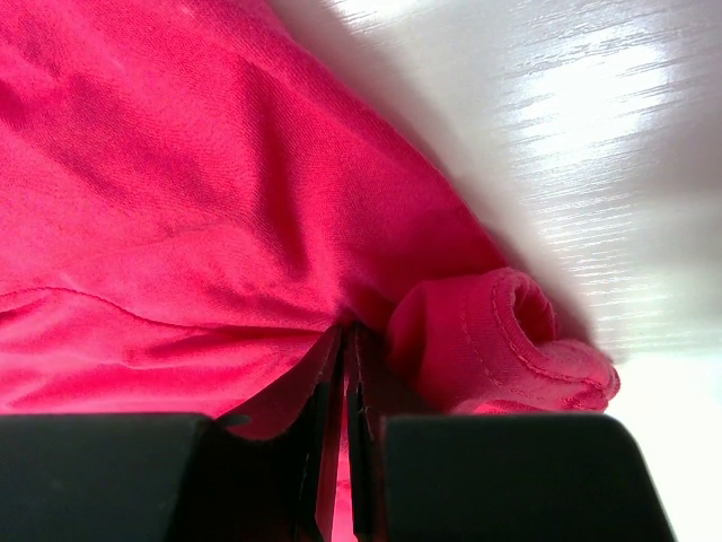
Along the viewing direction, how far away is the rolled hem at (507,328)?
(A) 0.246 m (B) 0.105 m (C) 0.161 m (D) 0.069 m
(B) 0.105 m
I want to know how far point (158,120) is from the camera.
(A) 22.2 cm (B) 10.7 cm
(B) 10.7 cm
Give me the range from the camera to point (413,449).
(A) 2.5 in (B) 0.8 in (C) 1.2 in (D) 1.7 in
(C) 1.2 in
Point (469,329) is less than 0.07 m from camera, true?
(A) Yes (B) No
(B) No
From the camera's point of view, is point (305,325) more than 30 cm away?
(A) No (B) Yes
(A) No
